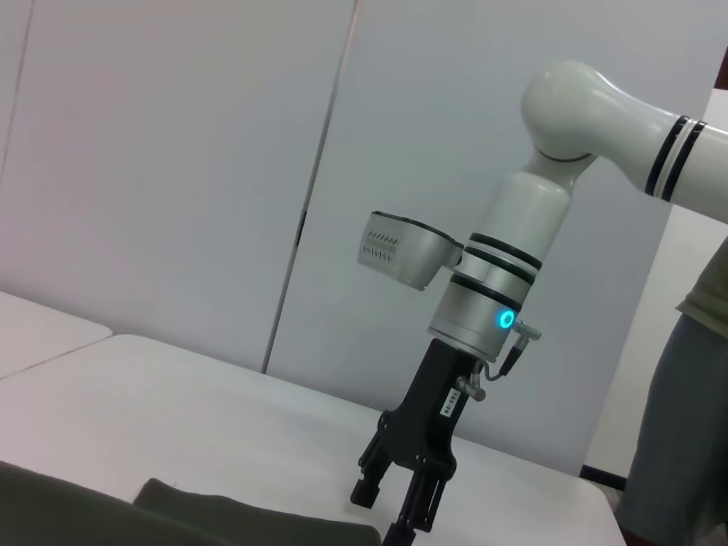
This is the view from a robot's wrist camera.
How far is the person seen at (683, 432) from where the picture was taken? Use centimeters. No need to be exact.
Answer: 107
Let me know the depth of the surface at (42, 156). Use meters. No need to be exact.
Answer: 0.84
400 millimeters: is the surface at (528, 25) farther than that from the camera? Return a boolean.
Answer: true
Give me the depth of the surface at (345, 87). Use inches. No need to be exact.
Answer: 31
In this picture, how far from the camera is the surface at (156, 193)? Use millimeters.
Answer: 828
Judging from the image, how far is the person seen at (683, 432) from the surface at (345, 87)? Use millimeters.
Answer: 740
